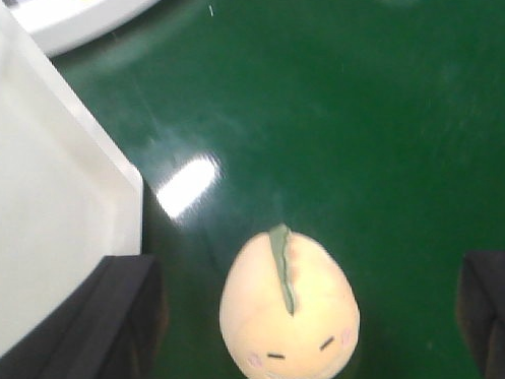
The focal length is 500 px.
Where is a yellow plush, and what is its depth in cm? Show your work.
Position in the image: (289, 318)
Opposite edges: (224, 342), (348, 280)
Span in pixels = √((348 − 224)² + (342 − 280)²) = 139 px
True span ≈ 7.3 cm
Distance from the camera = focal length × true span ÷ span in pixels = 500 × 7.3 ÷ 139 = 26.3 cm
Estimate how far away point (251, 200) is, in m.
0.380
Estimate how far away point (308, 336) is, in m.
0.253
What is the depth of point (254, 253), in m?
0.284
